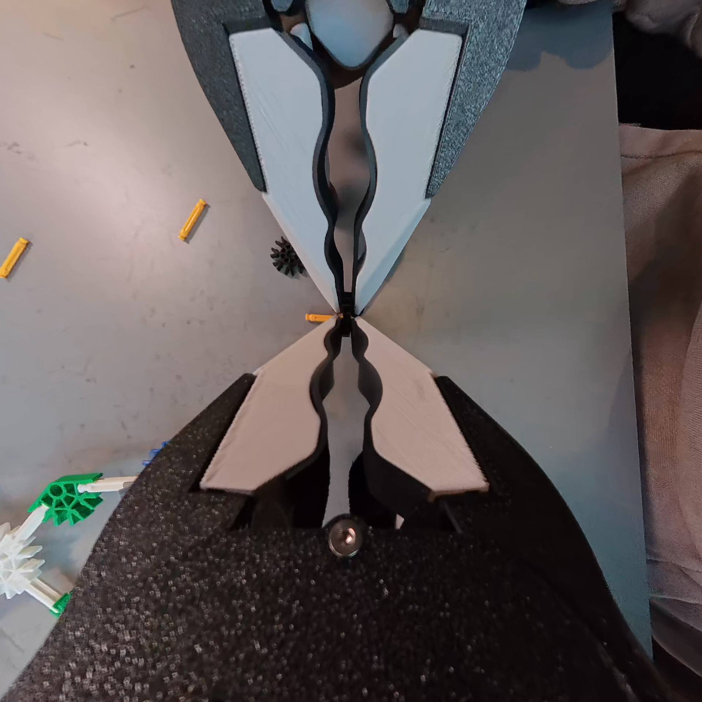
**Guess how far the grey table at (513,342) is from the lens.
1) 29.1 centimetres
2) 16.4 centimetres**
2) 16.4 centimetres

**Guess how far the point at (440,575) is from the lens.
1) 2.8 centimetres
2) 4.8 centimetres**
2) 4.8 centimetres

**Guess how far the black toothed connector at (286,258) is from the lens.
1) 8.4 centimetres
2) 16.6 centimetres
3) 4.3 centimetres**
2) 16.6 centimetres

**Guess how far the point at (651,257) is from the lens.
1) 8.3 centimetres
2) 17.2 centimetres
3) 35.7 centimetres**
2) 17.2 centimetres

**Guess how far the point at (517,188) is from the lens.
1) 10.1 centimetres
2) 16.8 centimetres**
2) 16.8 centimetres

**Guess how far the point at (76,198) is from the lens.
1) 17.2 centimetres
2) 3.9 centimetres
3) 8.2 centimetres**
1) 17.2 centimetres

